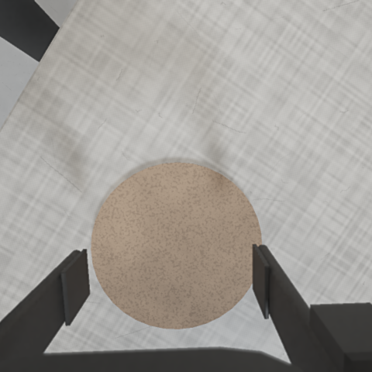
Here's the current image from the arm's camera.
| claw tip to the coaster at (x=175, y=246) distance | 4.7 centimeters |
